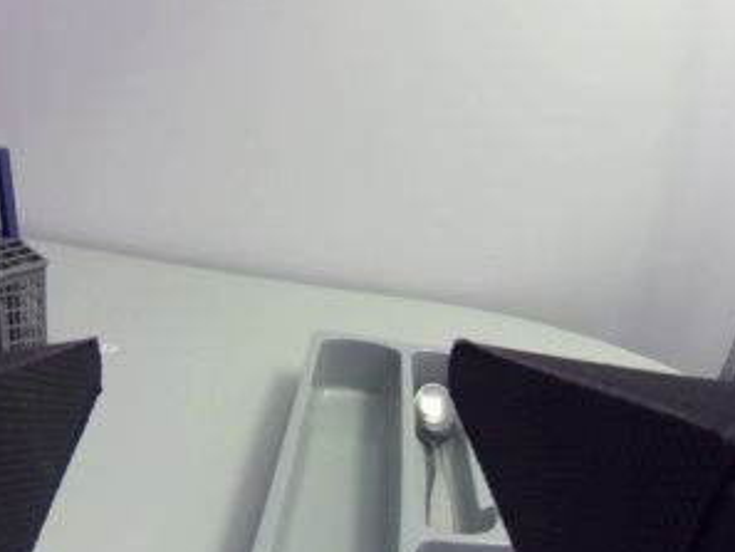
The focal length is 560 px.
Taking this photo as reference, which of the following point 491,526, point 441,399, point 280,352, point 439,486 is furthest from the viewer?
point 280,352

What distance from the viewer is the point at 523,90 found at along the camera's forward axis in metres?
0.728

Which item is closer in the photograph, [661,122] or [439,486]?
[439,486]

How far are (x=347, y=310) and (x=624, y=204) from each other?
44.6 cm

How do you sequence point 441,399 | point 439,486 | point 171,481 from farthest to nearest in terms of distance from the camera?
point 441,399 → point 439,486 → point 171,481

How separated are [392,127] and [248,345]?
349 mm

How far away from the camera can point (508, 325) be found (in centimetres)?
75.6

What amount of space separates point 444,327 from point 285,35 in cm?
43.6

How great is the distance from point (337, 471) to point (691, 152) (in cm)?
71.1

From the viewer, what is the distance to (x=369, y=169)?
75.9 centimetres

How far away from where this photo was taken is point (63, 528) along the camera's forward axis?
12.03 inches

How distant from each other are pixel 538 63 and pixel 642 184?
247 millimetres

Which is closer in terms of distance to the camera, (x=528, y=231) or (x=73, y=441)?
(x=73, y=441)

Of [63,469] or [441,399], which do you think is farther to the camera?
[441,399]

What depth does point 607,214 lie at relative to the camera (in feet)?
2.603

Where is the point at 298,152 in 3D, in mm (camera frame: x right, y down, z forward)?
(-93, -168, 748)

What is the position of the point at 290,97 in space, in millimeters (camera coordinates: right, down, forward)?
(-100, -238, 721)

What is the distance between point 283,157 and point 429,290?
0.935ft

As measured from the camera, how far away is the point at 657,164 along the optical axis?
2.523ft

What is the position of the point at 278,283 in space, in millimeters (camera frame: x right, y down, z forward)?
(-122, 11, 769)

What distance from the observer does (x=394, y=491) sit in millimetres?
368

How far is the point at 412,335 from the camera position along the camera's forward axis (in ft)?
2.261

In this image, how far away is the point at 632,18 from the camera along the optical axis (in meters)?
0.693
